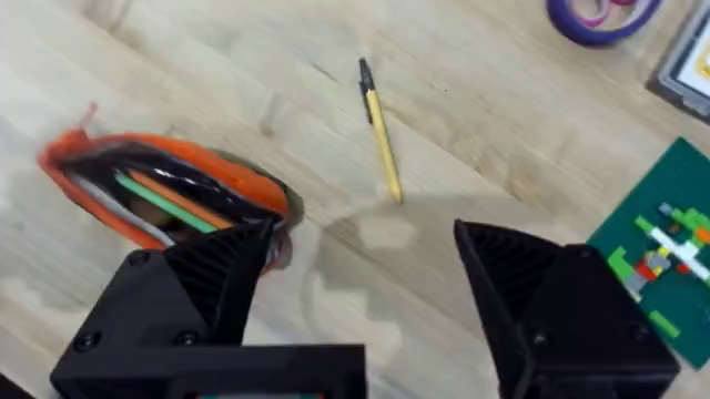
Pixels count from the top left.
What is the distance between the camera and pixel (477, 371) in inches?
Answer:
16.0 in
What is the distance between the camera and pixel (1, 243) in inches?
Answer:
16.7 in
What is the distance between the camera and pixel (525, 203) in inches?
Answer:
16.0 in
